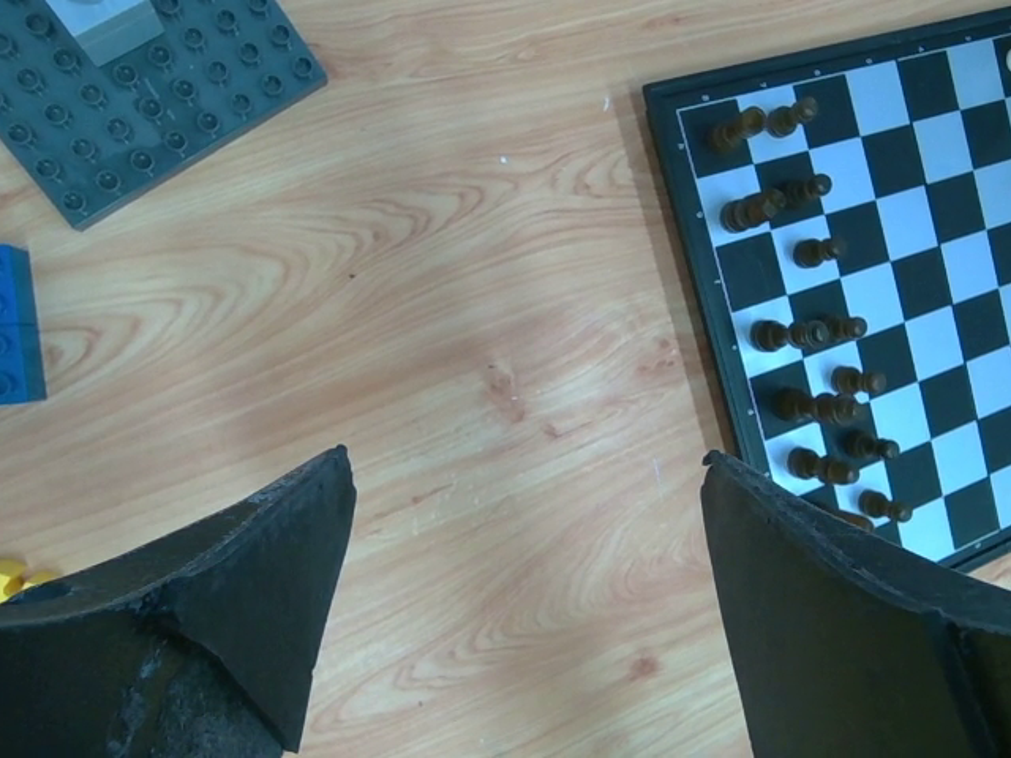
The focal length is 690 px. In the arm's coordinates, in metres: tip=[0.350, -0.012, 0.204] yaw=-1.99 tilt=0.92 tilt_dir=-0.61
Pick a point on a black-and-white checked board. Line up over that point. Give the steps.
Black-and-white checked board: at (1007, 417)
Going straight down, the gripper lands at: (433, 423)
Offset right in the picture ~ 0.344 m
Offset up in the picture ~ 0.003 m
Picture right, in the arm's axes = (cos(yaw), sin(yaw)) = (cos(-1.99), sin(-1.99)) = (-0.407, -0.913)
Picture up, in the arm's axes = (-sin(yaw), cos(yaw)) = (0.913, -0.407)
Move = offset right * picture right + offset up * picture up = 0.344 * (-0.407, -0.913) + 0.003 * (0.913, -0.407) = (-0.137, -0.315) m
Target = tip + move = (0.350, -0.012) + (-0.137, -0.315) = (0.213, -0.327) m
Length of the move = sqrt((-0.137)**2 + (-0.315)**2) = 0.344 m
Lined up before moving (within 0.02 m)? 0.344 >= 0.02, so no
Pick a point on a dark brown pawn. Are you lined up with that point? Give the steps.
Dark brown pawn: at (741, 127)
Going straight down, the gripper lands at: (433, 423)
Offset right in the picture ~ 0.141 m
Offset up in the picture ~ 0.144 m
Picture right, in the arm's axes = (cos(yaw), sin(yaw)) = (cos(-1.99), sin(-1.99)) = (-0.407, -0.913)
Picture up, in the arm's axes = (-sin(yaw), cos(yaw)) = (0.913, -0.407)
Move = offset right * picture right + offset up * picture up = 0.141 * (-0.407, -0.913) + 0.144 * (0.913, -0.407) = (0.074, -0.187) m
Target = tip + move = (0.350, -0.012) + (0.074, -0.187) = (0.424, -0.199) m
Length of the move = sqrt(0.074**2 + (-0.187)**2) = 0.201 m
Lined up (within 0.02 m)? 0.201 >= 0.02, so no
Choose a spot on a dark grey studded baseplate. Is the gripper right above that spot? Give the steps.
Dark grey studded baseplate: at (105, 127)
Going straight down, the gripper lands at: (433, 423)
Offset right in the picture ~ -0.141 m
Offset up in the picture ~ 0.124 m
Picture right, in the arm's axes = (cos(yaw), sin(yaw)) = (cos(-1.99), sin(-1.99)) = (-0.407, -0.913)
Picture up, in the arm's axes = (-sin(yaw), cos(yaw)) = (0.913, -0.407)
Move = offset right * picture right + offset up * picture up = -0.141 * (-0.407, -0.913) + 0.124 * (0.913, -0.407) = (0.171, 0.078) m
Target = tip + move = (0.350, -0.012) + (0.171, 0.078) = (0.521, 0.066) m
Length of the move = sqrt(0.171**2 + 0.078**2) = 0.188 m
Lined up (within 0.02 m)? 0.188 >= 0.02, so no
